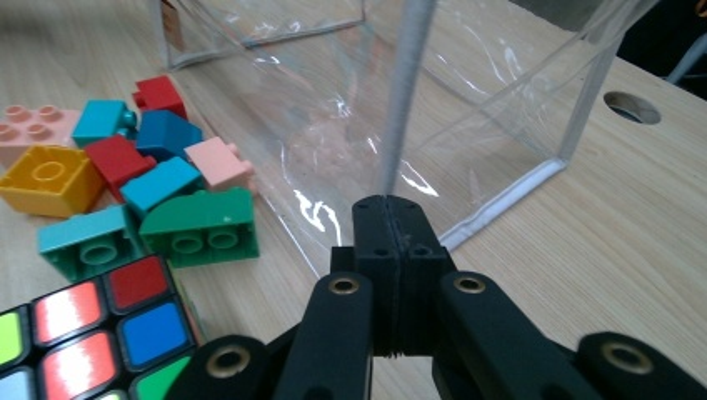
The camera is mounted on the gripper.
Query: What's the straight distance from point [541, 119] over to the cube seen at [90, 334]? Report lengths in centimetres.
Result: Approximately 32.1 centimetres.
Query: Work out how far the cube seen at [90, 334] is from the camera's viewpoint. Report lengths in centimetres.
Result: Approximately 9.9 centimetres.
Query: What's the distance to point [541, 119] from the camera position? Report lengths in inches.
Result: Approximately 11.8 inches.
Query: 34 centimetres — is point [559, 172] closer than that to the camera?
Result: Yes.
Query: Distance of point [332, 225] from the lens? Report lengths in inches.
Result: Approximately 8.2 inches.
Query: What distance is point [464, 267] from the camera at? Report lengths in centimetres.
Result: Approximately 19.9 centimetres.
